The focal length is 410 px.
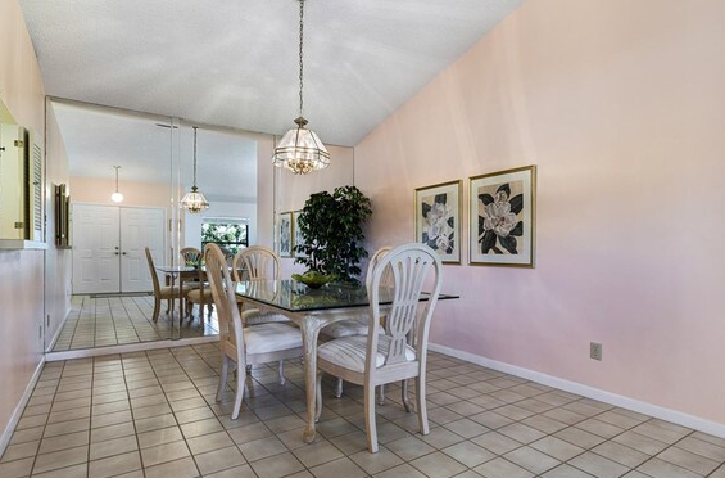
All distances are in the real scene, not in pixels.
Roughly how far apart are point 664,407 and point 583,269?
952 mm

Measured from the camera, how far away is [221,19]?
315cm

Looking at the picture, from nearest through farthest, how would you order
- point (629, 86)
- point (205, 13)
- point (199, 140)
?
1. point (629, 86)
2. point (205, 13)
3. point (199, 140)

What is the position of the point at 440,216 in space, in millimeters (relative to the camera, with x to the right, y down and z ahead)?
(768, -216, 4025)

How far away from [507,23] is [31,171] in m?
3.50

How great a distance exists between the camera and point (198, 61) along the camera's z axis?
11.7ft

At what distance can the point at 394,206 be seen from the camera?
4.69 metres

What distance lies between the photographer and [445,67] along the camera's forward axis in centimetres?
396

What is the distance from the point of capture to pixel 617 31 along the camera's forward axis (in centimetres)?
267

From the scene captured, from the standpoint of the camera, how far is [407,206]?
14.8 feet

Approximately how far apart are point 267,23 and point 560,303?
3.05 metres

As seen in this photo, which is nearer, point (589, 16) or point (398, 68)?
point (589, 16)

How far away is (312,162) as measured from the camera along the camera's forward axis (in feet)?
9.77

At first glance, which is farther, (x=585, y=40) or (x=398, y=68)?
(x=398, y=68)

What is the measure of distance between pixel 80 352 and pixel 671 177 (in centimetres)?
491

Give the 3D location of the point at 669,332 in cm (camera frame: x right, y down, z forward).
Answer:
(183, 56, 240)

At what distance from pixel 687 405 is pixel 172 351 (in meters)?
4.15

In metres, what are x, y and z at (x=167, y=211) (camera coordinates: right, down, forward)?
(-2.11, -0.29, 4.54)

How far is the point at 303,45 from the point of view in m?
3.54

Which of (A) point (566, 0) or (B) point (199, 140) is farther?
(B) point (199, 140)

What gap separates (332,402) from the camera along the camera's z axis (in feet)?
8.91

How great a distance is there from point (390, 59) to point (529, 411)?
3121 mm

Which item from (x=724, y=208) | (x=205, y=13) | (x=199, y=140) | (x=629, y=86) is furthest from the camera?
(x=199, y=140)
